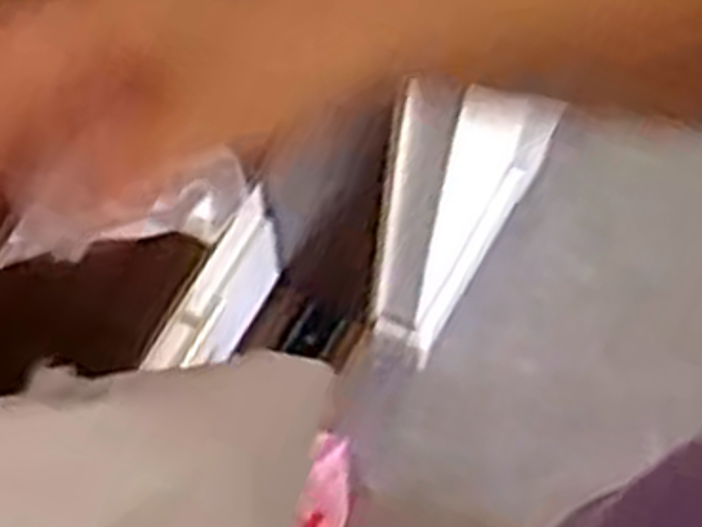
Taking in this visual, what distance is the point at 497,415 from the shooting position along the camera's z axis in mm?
1527

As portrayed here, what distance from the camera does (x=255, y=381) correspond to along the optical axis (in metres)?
0.437

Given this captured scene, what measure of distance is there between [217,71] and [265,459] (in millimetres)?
141

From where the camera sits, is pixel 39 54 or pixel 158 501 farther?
pixel 158 501

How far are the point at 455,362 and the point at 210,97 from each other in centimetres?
119.3

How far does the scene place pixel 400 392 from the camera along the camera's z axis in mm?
1506

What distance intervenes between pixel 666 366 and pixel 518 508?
23.2 centimetres

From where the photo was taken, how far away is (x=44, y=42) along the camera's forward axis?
1.030 ft

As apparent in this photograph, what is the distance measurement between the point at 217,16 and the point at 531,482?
126.6 cm

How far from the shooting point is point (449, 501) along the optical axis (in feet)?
4.984

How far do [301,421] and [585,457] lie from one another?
1154 millimetres

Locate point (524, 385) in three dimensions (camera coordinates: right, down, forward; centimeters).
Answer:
(19.2, 13.5, 152.1)

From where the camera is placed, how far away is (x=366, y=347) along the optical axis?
1.490 metres

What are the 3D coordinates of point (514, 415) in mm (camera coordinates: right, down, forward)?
(182, 170, 1526)

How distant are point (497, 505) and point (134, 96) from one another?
49.67 inches

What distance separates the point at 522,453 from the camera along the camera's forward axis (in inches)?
60.36

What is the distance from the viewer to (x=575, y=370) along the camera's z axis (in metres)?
1.519

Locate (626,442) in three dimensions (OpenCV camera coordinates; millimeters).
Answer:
(308, 201, 1537)

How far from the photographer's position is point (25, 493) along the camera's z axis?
384 millimetres
